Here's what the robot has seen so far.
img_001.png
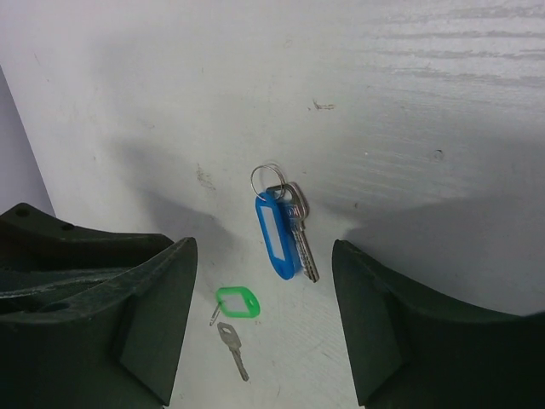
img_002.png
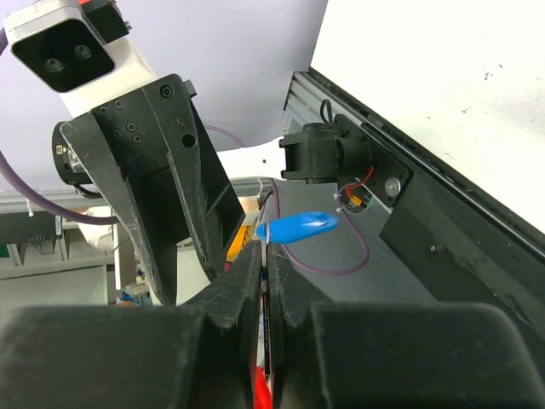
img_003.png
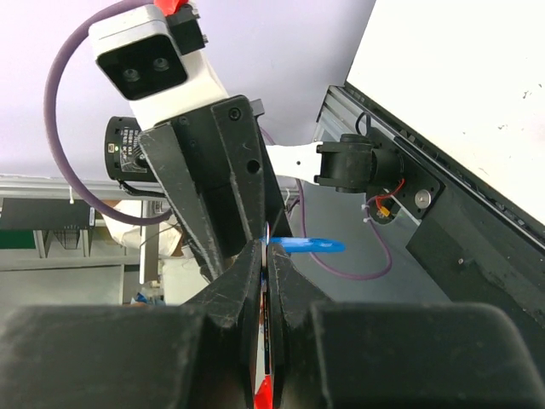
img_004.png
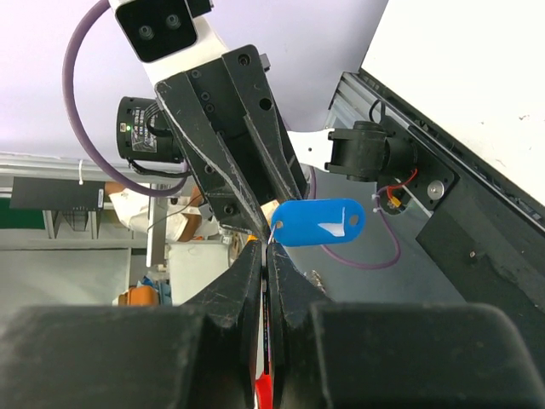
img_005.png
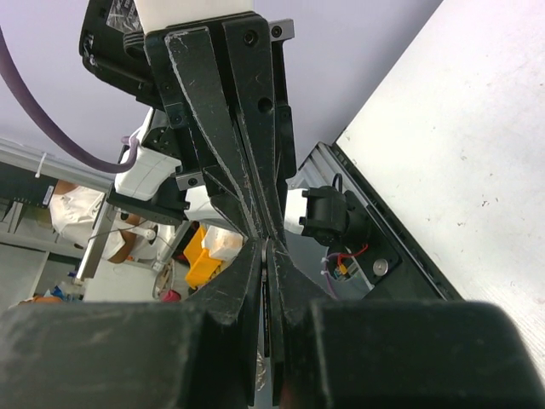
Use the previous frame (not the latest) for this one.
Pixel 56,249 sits 263.8 cm from the camera.
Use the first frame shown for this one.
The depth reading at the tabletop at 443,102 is 10.0 cm.
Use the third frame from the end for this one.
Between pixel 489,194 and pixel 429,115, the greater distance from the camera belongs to pixel 429,115.
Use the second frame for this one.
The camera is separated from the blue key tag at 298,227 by 16.8 cm.
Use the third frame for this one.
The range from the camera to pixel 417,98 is 53.5 cm.
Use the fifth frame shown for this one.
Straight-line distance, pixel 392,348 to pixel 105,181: 76.2 cm.
